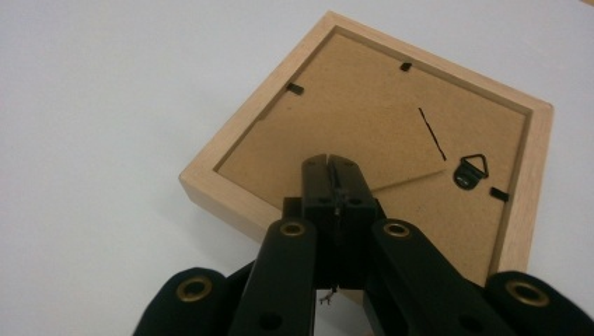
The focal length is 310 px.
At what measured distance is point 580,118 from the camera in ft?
0.595

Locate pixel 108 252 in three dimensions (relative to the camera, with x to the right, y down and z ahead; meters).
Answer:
(-0.077, 0.035, 0.123)

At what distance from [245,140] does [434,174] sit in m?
0.083

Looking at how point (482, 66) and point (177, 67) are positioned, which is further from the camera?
point (482, 66)

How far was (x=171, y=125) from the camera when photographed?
0.156m

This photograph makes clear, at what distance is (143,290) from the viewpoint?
118 millimetres

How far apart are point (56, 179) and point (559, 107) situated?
0.277 metres

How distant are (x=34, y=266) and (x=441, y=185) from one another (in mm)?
169

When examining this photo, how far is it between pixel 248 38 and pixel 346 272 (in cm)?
16.4

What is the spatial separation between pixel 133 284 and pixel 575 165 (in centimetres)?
22.4

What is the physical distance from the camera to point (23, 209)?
129mm

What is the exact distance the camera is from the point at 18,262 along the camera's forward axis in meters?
0.119

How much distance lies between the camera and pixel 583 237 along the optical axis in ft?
0.472

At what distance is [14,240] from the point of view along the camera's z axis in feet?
0.403

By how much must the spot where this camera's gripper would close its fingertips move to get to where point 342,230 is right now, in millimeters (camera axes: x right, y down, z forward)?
(3, 9, -36)

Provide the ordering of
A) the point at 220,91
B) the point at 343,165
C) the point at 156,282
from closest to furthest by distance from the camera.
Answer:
the point at 343,165
the point at 156,282
the point at 220,91

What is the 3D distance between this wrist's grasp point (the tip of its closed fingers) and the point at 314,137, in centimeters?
2.4

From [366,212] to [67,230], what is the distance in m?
0.125

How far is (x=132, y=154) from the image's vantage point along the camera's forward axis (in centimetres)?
14.6

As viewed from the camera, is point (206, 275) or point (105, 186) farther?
point (105, 186)

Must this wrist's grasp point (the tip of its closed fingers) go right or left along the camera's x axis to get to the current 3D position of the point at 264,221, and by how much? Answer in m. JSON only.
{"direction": "left", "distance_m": 0.019}

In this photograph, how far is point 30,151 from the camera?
0.142 metres

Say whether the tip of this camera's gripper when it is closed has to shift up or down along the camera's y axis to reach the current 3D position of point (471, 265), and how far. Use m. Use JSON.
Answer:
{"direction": "down", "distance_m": 0.030}

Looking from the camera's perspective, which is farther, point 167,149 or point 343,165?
point 167,149

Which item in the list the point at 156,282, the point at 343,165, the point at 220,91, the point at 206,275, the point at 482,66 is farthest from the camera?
the point at 482,66

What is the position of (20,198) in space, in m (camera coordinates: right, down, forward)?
(-0.120, 0.013, 0.131)

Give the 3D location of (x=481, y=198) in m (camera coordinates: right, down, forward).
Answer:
(0.081, 0.013, 0.133)
